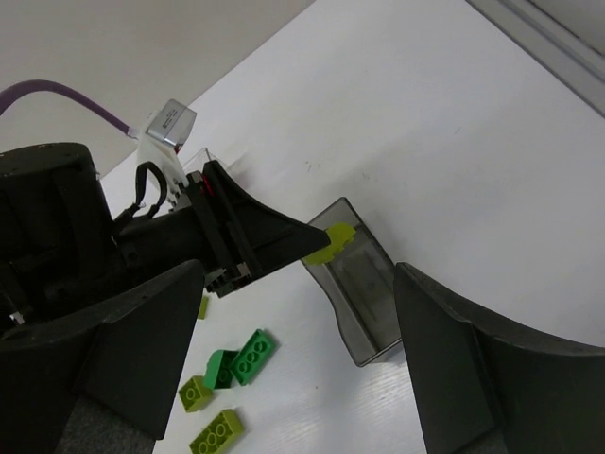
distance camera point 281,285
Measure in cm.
about 48.2 cm
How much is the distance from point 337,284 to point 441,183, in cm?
about 17.0 cm
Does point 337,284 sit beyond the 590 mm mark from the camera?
no
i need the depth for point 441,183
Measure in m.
about 0.425 m
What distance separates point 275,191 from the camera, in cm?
about 53.8 cm
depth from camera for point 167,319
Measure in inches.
about 4.5 in
